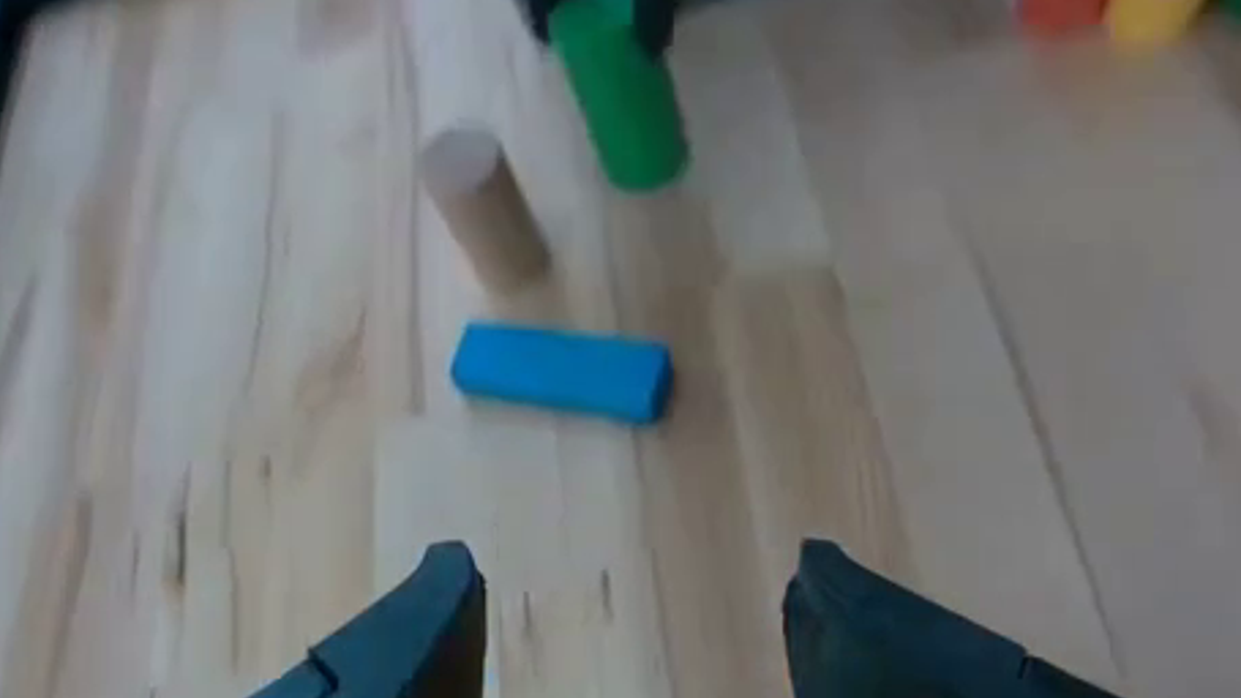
### Is the blue block seen at (x=546, y=369) small enough across to fit a 2 in opening? Reply YES or NO.
YES

### How much distance separates the camera from the blue block seen at (x=546, y=369)?
12.1 in

### How much jaw opening does the cylinder seen at (x=467, y=173) require?
1.1 in

### Depth of the cylinder seen at (x=467, y=173) from the viewer?
11.7 in

